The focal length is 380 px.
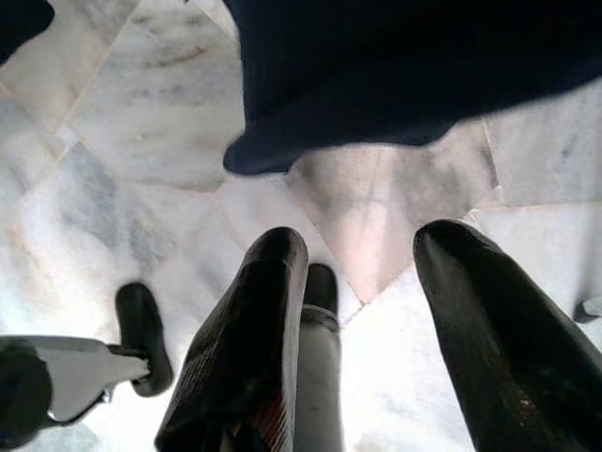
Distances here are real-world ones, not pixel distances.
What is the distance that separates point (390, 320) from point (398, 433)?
7.57 inches

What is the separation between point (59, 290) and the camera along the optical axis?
676mm

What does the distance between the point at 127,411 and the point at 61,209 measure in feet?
1.238

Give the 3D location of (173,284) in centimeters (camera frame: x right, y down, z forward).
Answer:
(-22.3, 10.7, 65.6)

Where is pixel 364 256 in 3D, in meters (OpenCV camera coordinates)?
(0.104, 0.056, 0.633)

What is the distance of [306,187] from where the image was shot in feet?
2.082

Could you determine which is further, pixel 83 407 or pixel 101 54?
pixel 101 54

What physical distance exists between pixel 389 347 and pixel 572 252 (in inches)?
13.10

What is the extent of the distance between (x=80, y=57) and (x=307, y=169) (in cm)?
44.4

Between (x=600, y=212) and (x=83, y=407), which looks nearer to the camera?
(x=83, y=407)

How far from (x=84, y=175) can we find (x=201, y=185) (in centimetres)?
21.4

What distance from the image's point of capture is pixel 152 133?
0.650 m

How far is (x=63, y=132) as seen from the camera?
66.4cm

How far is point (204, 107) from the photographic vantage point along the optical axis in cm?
64.2

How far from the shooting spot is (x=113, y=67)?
65.3 cm

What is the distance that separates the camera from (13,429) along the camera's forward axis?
31.4 centimetres

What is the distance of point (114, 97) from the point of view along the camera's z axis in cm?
65.5

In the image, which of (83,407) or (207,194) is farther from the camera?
(207,194)

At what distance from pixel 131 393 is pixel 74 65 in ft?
1.922

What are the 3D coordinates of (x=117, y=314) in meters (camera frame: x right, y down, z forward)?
(-0.313, 0.153, 0.638)

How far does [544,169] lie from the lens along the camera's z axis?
61.0cm
